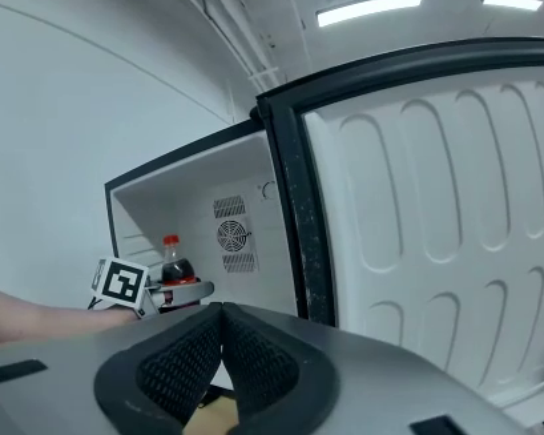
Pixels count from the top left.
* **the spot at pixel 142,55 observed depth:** 89.5 centimetres
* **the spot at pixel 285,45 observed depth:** 260.2 centimetres
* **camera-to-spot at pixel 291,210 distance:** 20.5 centimetres
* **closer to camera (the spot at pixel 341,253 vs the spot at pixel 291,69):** the spot at pixel 341,253
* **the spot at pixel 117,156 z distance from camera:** 73.9 centimetres
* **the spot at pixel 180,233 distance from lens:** 54.9 centimetres
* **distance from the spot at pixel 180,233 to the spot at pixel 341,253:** 49.3 centimetres
